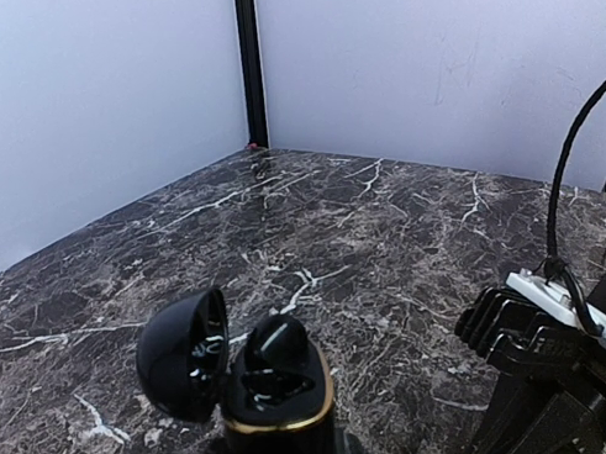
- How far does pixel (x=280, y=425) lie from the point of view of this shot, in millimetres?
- 68 mm
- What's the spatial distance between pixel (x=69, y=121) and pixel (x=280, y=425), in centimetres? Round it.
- 62 cm
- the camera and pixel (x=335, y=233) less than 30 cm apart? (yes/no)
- No
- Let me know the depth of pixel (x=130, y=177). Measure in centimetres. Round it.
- 67 cm
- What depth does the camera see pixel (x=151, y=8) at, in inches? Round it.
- 25 in
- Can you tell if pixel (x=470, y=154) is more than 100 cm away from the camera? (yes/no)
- No
